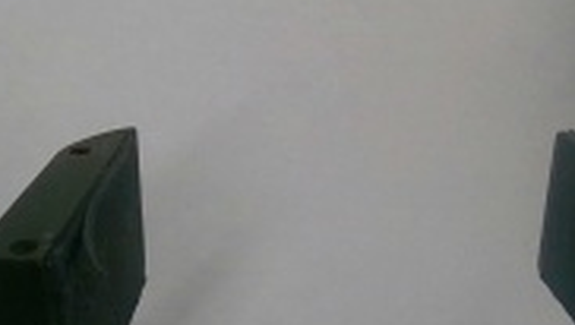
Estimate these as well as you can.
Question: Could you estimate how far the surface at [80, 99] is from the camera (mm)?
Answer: 170 mm

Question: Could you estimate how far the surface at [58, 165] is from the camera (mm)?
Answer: 91 mm

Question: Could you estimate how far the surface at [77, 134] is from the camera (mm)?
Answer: 165 mm

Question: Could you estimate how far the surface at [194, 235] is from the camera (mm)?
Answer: 164 mm

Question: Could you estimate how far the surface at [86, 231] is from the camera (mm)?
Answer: 80 mm

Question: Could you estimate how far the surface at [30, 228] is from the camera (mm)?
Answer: 74 mm

